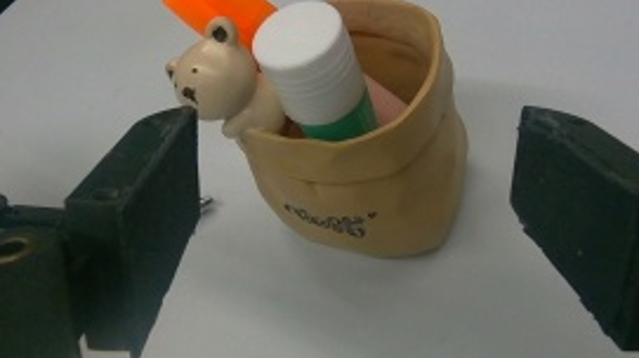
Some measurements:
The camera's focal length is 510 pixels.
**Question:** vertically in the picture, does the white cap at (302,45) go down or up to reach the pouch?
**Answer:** down

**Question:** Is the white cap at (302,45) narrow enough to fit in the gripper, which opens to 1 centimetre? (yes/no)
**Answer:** no

